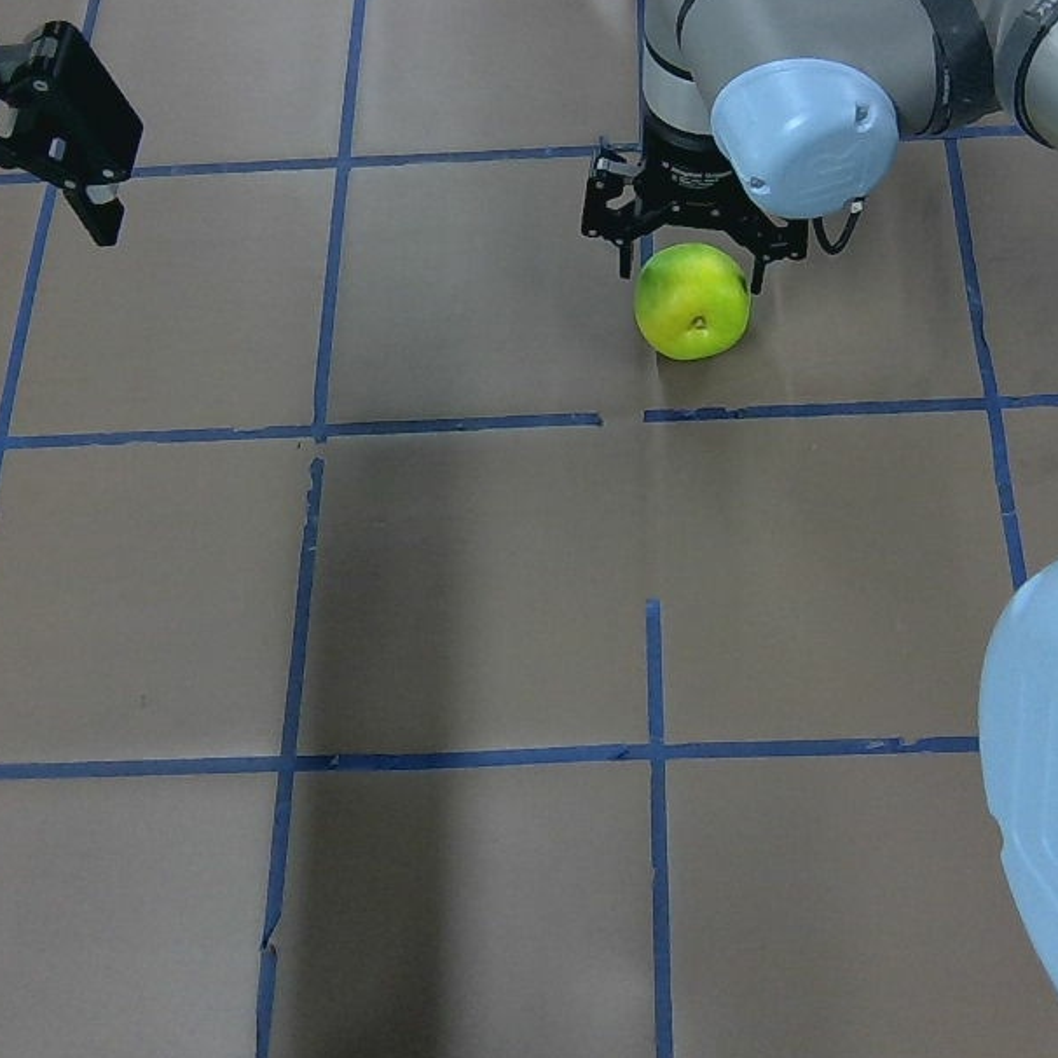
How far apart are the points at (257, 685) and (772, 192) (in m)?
0.494
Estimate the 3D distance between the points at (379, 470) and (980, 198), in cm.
50.3
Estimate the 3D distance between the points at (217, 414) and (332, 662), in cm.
21.4
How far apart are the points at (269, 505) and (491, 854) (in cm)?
29.2
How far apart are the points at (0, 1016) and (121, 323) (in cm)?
48.4
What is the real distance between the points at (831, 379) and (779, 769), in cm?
28.3
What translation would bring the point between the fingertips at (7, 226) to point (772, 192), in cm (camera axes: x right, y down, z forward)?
33.3, -2.2, 3.8
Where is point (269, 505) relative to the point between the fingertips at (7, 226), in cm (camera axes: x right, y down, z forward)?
1.2, 14.0, 34.7
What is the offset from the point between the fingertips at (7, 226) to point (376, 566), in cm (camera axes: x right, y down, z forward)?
9.3, 18.1, 32.3
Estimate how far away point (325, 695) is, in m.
0.810
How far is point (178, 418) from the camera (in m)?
0.904
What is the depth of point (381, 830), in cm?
77.3
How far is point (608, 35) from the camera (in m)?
1.034
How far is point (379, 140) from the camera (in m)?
0.997
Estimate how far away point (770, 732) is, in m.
0.786
